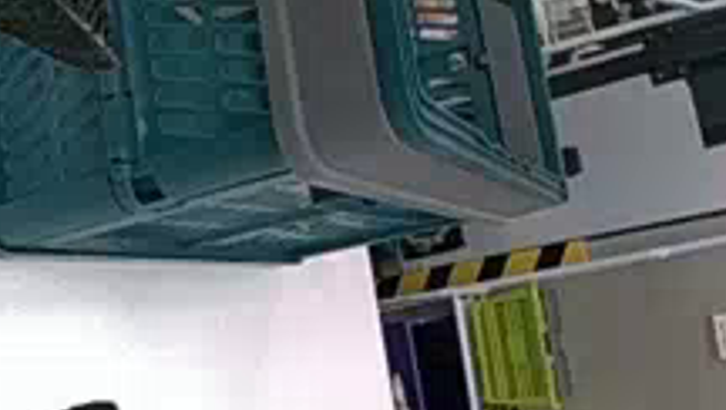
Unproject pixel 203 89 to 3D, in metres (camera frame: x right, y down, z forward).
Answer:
(-0.070, -0.051, 0.331)

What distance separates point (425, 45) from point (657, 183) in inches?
69.69

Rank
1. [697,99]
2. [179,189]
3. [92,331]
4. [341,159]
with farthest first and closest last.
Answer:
1. [697,99]
2. [92,331]
3. [179,189]
4. [341,159]

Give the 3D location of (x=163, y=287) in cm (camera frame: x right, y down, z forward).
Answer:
(-13.3, 5.6, 49.3)

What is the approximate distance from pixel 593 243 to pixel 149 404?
1.983 metres

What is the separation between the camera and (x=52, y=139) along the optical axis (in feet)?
1.200

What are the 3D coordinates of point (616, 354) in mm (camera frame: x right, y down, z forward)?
(759, 448, 2128)

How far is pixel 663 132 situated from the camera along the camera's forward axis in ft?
7.063

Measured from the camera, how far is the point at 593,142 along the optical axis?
7.370ft

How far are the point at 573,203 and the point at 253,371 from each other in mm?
1867

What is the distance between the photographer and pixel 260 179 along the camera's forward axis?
316mm

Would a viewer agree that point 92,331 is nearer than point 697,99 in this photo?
Yes

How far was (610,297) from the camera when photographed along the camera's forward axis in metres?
2.161

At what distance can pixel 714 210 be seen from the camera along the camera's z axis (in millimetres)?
2073

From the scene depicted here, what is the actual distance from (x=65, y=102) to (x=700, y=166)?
81.81 inches

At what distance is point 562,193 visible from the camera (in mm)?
518

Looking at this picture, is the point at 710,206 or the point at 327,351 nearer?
the point at 327,351

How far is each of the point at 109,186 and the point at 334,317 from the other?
382mm

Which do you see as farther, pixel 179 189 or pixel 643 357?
pixel 643 357

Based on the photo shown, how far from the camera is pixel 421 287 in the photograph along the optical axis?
2.436 metres

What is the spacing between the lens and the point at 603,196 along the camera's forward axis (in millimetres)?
2218

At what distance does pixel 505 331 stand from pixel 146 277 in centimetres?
162.2

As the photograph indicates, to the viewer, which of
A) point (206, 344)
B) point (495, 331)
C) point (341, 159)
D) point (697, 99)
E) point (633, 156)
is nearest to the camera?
point (341, 159)
